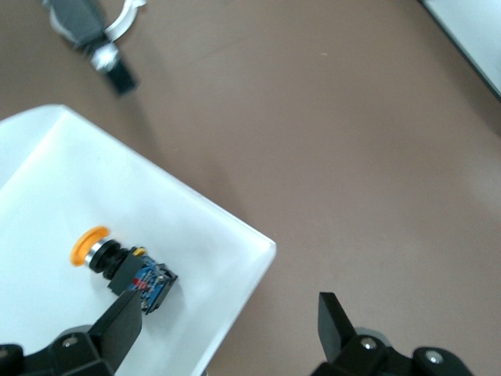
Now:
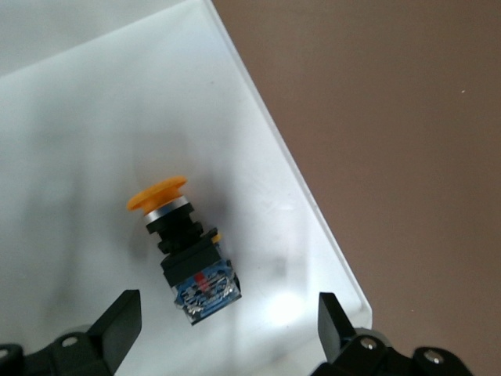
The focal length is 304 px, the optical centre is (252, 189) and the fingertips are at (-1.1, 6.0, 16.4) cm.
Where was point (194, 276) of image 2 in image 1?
[132, 282]
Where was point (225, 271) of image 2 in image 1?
[151, 268]
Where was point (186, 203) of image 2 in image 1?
[108, 240]
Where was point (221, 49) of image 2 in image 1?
[95, 135]
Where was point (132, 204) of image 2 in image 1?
[72, 259]
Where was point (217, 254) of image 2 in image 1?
[140, 260]
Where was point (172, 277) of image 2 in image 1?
[117, 290]
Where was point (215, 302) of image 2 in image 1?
[155, 292]
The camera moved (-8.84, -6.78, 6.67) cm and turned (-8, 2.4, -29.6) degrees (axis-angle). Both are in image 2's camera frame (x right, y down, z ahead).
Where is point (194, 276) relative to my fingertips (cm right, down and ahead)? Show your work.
In image 1: (132, 282)
Lens distortion: small
Corrected for the turn = (132, 282) rotated by (8, -2.4, 29.6) degrees = (100, 167)
Shift in y = 167 - 276 = -109 px
Pixels from centre = 167 - 189 = -22 px
Depth = (focal length × move down - pixels from centre × move ahead) / shift = (304 × (-6.78) - (-22) × 6.67) / (-109) = (-2061.12 - (-146.74)) / (-109) = -1914.38 / (-109) = 17.6 cm
Right of the camera = (x - centre x) × depth / focal length = (194 - 252) × 17.6 / 304 = -3.4 cm
Down from the camera = (y - centre y) × depth / focal length = (276 - 189) × 17.6 / 304 = 5.0 cm
From the fingertips = (right, down, depth) - fingertips = (-3.4, 5.0, 17.6) - (-1.1, 6.0, 16.4) = (-2.3, -1.0, 1.2) cm
Between the fingers? maybe
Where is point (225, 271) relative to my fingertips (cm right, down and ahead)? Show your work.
In image 1: (151, 268)
Lens distortion: small
Corrected for the turn = (151, 268) rotated by (8, -2.4, 29.6) degrees = (123, 164)
Shift in y = 164 - 271 = -107 px
Pixels from centre = 164 - 189 = -25 px
Depth = (focal length × move down - pixels from centre × move ahead) / shift = (304 × (-6.78) - (-25) × 6.67) / (-107) = (-2061.12 - (-166.75)) / (-107) = -1894.37 / (-107) = 17.7 cm
Right of the camera = (x - centre x) × depth / focal length = (225 - 252) × 17.7 / 304 = -1.6 cm
Down from the camera = (y - centre y) × depth / focal length = (271 - 189) × 17.7 / 304 = 4.8 cm
From the fingertips = (right, down, depth) - fingertips = (-1.6, 4.8, 17.7) - (-1.1, 6.0, 16.4) = (-0.5, -1.2, 1.3) cm
Between the fingers? maybe
